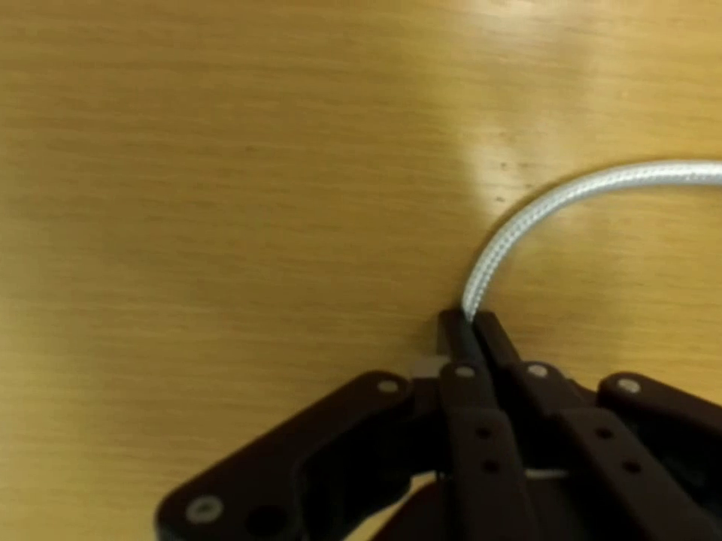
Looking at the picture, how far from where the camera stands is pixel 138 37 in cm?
14.5

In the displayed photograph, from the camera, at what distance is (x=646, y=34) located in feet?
0.46

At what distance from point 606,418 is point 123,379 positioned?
14.6cm

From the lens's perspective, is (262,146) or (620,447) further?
(262,146)

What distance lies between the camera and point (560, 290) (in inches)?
6.49

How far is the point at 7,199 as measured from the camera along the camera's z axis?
161 mm

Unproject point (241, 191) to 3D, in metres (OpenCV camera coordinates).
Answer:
(-0.034, -0.022, 0.158)

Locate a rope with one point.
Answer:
(674,171)

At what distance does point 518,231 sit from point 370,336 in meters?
0.06

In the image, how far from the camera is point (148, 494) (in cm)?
19.6

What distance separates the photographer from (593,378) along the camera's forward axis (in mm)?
175

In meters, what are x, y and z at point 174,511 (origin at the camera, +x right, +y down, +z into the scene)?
(-0.029, 0.037, 0.085)

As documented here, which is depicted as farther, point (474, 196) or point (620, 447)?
point (474, 196)

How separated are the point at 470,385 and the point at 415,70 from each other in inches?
3.24

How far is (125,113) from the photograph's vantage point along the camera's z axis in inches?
5.97

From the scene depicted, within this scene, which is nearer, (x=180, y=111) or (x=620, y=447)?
(x=620, y=447)

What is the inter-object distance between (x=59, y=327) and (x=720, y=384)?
211 millimetres

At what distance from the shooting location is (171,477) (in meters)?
0.19
